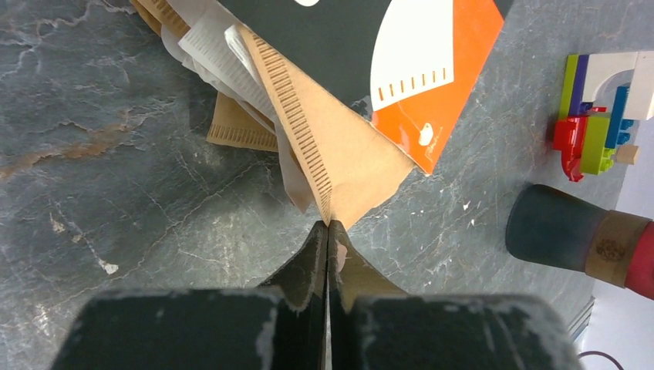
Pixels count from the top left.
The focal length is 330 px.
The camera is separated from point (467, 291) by 0.343 meters.
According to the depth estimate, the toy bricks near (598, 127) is 0.352 meters from the camera.
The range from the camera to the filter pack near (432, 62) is 0.142 meters.
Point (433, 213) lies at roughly 0.268 meters from the camera.
